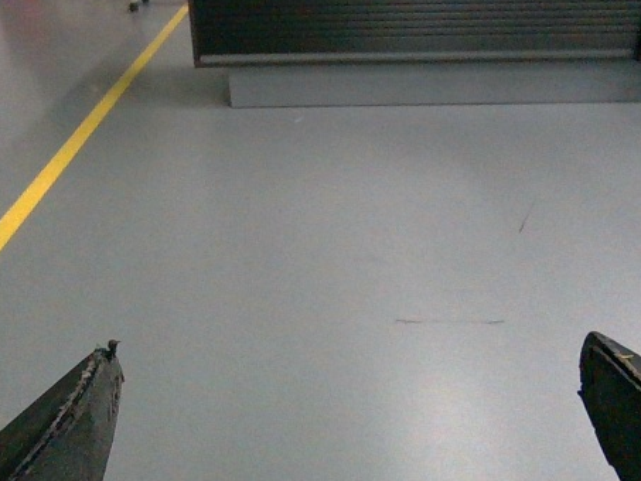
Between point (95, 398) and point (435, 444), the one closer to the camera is point (95, 398).
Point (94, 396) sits 9 cm from the camera.
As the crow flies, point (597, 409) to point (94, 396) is 8 cm.
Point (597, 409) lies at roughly 10 cm from the camera.
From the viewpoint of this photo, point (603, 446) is 9 cm away.
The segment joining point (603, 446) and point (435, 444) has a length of 73 cm.
